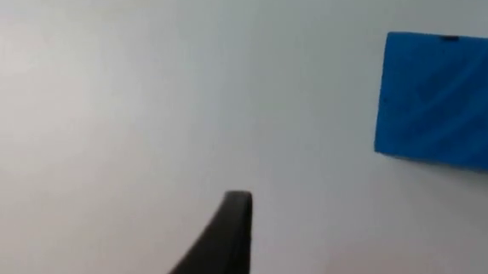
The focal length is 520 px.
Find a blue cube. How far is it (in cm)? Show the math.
Location: (447, 99)
Endpoints: (441, 164), (451, 36)
Size in pixels = √((451 - 441)² + (164 - 36)²) = 128 px
Physical size ≈ 5.0 cm
Distance from the camera = focal length × physical size / size in pixels = 520 × 5.0 / 128 = 20.3 cm
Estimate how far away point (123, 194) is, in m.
0.302
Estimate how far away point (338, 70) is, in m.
0.275
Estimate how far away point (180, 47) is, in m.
0.311
